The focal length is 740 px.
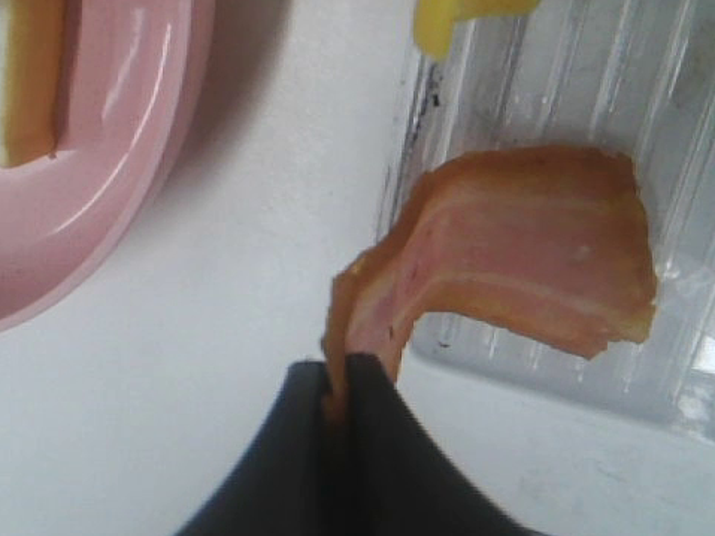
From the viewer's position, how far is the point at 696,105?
0.547 ft

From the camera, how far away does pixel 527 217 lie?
17.3cm

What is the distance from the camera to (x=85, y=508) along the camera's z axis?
251 millimetres

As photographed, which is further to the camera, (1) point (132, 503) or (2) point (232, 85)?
(1) point (132, 503)

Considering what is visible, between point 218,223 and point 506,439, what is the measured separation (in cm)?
9.8

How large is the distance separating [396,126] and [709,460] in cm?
11.5

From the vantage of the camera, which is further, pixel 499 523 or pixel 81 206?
pixel 81 206

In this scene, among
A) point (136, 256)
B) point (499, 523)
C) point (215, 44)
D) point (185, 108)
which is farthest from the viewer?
point (136, 256)

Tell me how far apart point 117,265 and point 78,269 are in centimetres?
3.7

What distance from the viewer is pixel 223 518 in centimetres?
7.5

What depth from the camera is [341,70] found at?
0.181 meters

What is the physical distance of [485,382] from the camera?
0.203m

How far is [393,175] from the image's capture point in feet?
0.615

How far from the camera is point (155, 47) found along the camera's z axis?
178mm

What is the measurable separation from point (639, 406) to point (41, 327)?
17.3 cm

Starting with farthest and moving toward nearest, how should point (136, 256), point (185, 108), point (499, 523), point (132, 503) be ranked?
point (132, 503) > point (136, 256) > point (185, 108) > point (499, 523)

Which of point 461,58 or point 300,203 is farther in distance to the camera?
point 300,203

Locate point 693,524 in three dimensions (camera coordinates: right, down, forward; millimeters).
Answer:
(87, 66, 205)

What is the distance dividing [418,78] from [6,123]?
0.101 m

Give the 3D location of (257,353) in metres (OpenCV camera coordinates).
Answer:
(-0.029, 0.024, 0.216)

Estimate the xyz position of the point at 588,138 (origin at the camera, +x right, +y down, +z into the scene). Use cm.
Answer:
(5.3, -3.0, 17.3)

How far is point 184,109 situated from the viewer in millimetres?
164

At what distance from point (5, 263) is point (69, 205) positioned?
0.090 feet
